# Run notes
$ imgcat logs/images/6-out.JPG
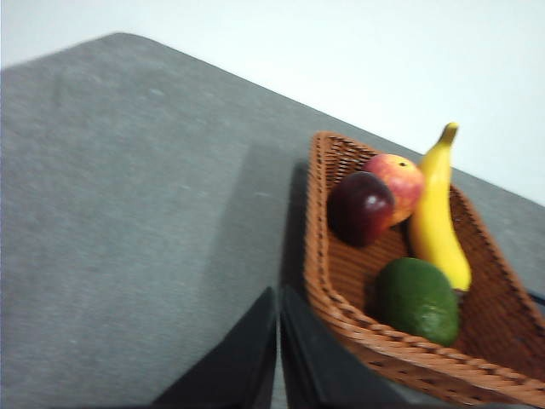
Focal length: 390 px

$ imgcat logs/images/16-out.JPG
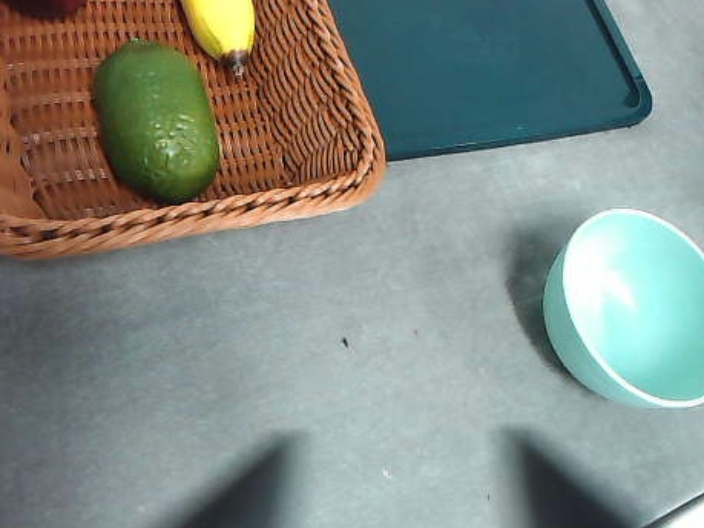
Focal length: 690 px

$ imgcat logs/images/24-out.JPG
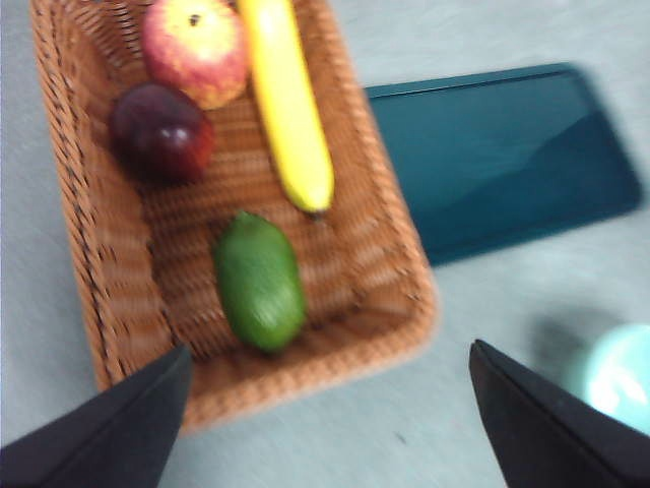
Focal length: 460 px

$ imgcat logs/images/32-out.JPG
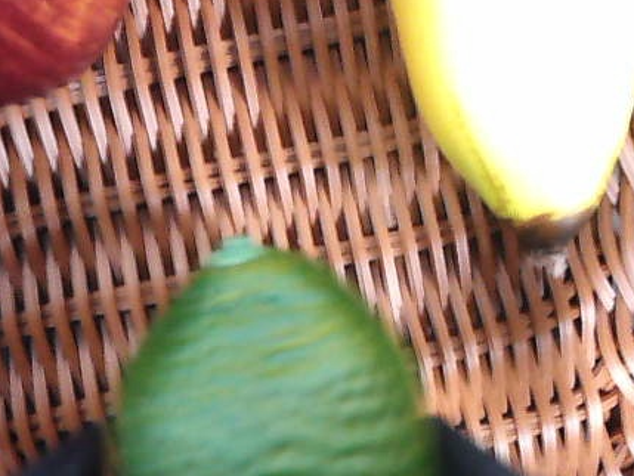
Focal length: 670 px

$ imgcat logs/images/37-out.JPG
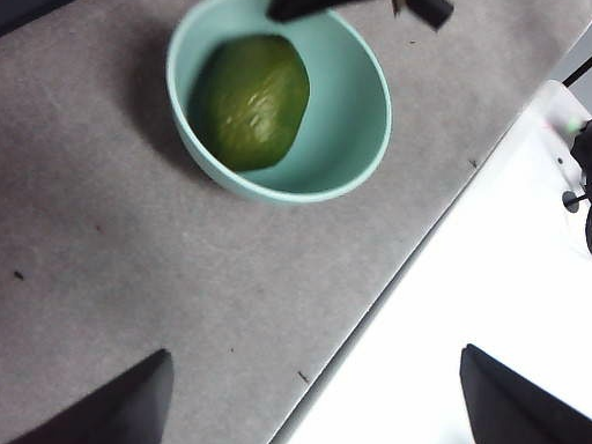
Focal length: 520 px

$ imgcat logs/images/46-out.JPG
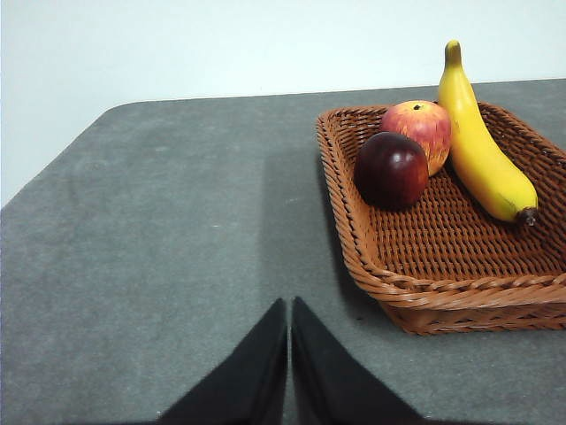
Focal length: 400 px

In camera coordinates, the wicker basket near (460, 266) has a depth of 29cm.
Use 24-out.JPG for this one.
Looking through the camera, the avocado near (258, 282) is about 26cm away.
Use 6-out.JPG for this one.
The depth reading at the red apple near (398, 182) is 39cm.
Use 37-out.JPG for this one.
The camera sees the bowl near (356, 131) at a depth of 31cm.
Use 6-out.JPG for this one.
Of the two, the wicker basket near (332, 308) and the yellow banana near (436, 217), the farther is the yellow banana.
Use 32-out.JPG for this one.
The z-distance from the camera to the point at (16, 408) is 14cm.
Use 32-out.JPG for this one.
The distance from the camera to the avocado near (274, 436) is 9cm.
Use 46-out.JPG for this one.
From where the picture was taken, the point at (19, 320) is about 28cm away.
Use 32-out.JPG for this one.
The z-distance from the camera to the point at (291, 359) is 9cm.
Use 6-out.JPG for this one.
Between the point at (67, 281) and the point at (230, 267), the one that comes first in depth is the point at (67, 281).
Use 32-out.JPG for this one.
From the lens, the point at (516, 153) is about 11cm away.
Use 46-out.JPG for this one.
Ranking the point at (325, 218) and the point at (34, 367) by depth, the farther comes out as the point at (325, 218).
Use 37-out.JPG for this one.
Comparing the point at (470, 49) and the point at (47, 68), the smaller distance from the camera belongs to the point at (47, 68).
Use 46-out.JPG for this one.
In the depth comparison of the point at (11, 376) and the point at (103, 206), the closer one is the point at (11, 376).
